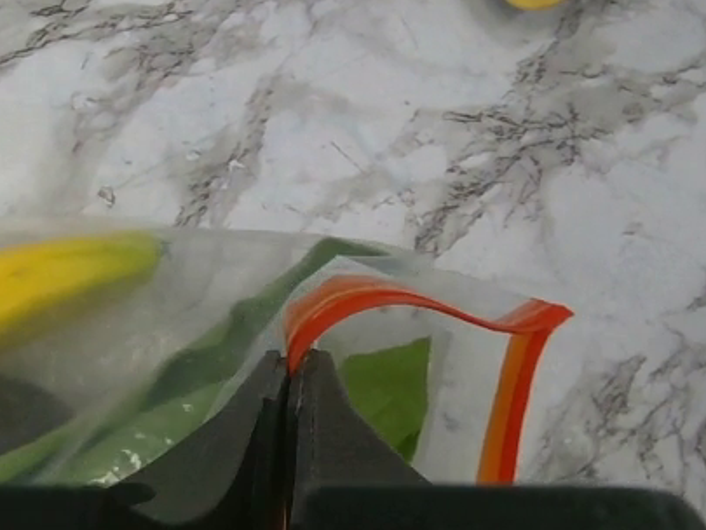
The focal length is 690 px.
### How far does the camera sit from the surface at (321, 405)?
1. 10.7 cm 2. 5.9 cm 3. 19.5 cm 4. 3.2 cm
1

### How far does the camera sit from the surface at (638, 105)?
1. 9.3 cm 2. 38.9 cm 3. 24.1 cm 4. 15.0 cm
2

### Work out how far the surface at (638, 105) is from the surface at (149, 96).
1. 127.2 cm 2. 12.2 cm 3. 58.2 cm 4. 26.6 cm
4

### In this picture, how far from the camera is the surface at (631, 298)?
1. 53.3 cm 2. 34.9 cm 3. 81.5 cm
2

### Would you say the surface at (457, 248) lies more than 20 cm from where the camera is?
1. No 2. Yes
2

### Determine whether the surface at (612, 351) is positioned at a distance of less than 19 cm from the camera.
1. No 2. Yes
1

